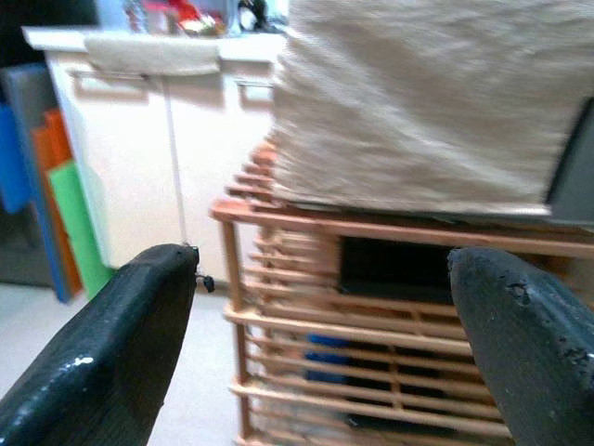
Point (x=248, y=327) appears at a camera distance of 67 cm.
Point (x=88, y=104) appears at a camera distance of 96 cm.
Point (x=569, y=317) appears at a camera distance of 6 cm.
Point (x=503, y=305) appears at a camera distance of 8 cm.
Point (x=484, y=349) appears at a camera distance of 8 cm.
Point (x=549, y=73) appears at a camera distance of 37 cm.
